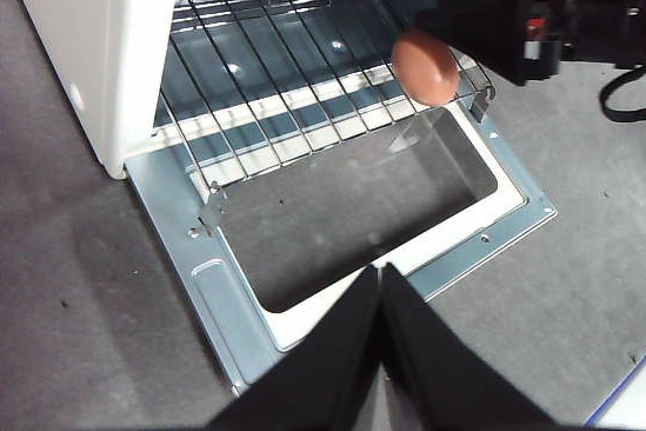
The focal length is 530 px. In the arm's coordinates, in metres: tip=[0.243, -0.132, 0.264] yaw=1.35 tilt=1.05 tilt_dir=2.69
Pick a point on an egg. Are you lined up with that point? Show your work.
Egg: at (425, 68)
Where the gripper would land if it went straight down: below the image
Error right in the image ≈ 0.083 m
Error up in the image ≈ 0.223 m
Image right, in the arm's axes = (cos(yaw), sin(yaw)) = (cos(1.35), sin(1.35)) = (0.219, 0.976)
Image up, in the arm's axes = (-sin(yaw), cos(yaw)) = (-0.976, 0.219)
Move = error right · image right + error up · image up = 0.083 · (0.219, 0.976) + 0.223 · (-0.976, 0.219) = (-0.199, 0.130) m
Target = tip + move = (0.243, -0.132) + (-0.199, 0.130) = (0.044, -0.002) m
Distance to move = √((-0.199)² + 0.130²) = 0.238 m
Lined up (within 0.02 m)? 0.238 ≥ 0.02, so no
